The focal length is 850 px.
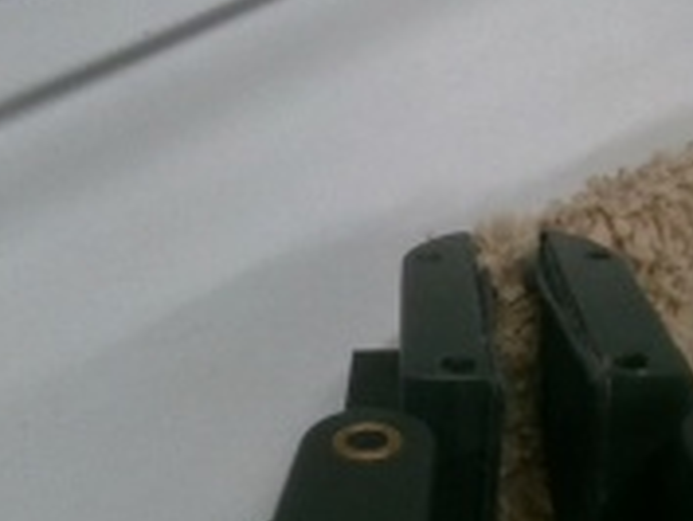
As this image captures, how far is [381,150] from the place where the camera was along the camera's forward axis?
13.0cm

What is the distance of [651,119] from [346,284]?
0.200 feet

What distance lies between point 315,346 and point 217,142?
0.03 meters

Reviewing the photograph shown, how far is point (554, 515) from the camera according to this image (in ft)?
0.28

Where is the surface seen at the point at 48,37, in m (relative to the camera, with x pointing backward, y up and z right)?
(-0.131, 0.033, -0.044)

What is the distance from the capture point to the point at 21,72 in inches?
5.03

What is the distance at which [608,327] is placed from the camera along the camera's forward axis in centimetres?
7.6

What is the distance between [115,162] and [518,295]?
0.06 meters

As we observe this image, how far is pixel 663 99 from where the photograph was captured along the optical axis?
0.464 ft

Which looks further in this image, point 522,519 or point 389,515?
point 522,519

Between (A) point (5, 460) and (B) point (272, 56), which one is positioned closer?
(A) point (5, 460)

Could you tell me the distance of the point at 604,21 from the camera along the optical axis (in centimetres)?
14.7

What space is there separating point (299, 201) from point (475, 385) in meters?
0.06

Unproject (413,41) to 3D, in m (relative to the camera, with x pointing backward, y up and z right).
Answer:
(-0.140, 0.036, 0.011)

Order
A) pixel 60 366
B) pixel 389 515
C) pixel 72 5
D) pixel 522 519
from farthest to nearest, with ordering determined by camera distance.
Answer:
pixel 72 5, pixel 60 366, pixel 522 519, pixel 389 515

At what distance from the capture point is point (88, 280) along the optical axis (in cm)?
11.5

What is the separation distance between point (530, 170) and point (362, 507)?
0.270 feet

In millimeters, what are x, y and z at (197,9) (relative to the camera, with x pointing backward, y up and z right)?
(-137, 40, -23)

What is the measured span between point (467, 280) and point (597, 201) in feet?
0.12

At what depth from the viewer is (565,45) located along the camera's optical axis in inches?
5.65

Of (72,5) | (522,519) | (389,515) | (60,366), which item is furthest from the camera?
(72,5)

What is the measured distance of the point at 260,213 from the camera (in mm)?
123
